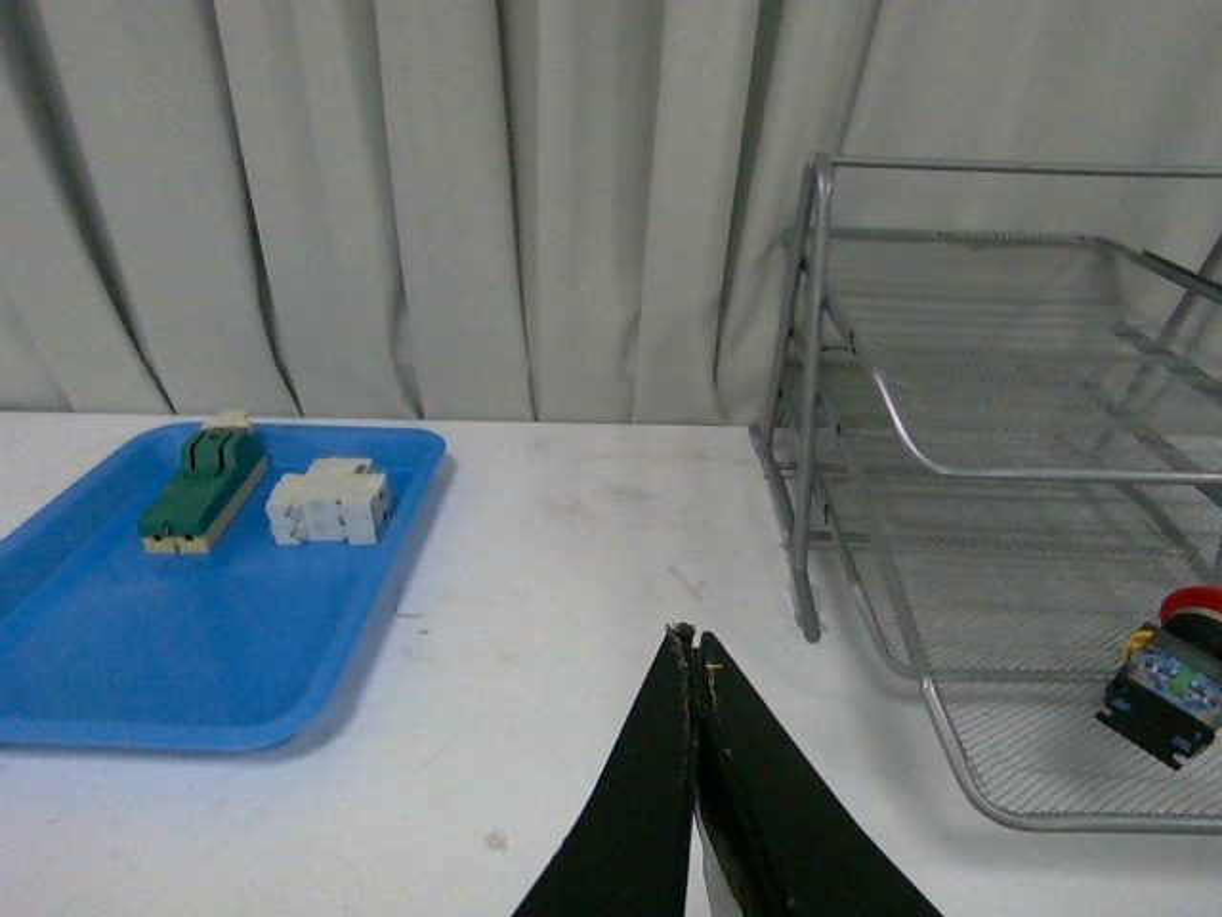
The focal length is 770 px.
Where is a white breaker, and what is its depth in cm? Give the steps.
Pixel: (327, 505)
Endpoints: (268, 501), (390, 501)
Apparent size = 390 − 268 = 122 px
Actual size ≈ 8.4 cm
Distance = focal length × actual size / apparent size = 770 × 8.4 / 122 = 53.0 cm
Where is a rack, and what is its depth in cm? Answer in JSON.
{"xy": [818, 400], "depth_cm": 48.1}
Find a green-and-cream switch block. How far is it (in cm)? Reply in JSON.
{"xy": [201, 493], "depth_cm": 55.7}
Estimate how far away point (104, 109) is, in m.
0.570
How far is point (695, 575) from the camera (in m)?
0.534
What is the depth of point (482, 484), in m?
0.633
